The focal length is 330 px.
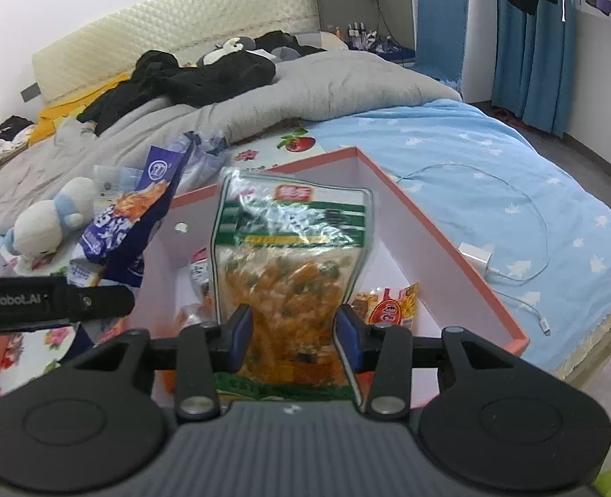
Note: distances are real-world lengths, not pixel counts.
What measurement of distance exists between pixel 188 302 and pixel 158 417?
39.5 centimetres

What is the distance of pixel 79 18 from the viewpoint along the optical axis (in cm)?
122.7

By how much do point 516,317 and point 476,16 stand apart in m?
2.077

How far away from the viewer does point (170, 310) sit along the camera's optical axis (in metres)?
0.393

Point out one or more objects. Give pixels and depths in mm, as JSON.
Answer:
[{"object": "green pea-snack bag", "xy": [293, 269], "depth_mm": 146}]

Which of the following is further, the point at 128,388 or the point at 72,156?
the point at 72,156

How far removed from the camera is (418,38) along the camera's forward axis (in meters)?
1.462

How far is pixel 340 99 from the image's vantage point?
0.738m

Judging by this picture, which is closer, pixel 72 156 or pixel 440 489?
pixel 440 489

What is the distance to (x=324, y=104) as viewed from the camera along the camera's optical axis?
73.6 centimetres

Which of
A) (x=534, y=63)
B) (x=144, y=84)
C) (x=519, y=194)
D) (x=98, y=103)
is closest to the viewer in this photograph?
(x=519, y=194)

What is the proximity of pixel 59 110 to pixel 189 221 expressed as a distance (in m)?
1.715

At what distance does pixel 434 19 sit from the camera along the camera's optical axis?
128.0cm

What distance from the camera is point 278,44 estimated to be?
1323 millimetres

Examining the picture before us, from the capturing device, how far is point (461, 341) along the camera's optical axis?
0.081m

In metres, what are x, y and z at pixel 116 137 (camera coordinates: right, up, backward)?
(-0.476, 0.275, -0.687)

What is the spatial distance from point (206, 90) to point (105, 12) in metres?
1.416

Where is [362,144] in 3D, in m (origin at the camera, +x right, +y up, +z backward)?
(0.121, 0.217, -0.655)
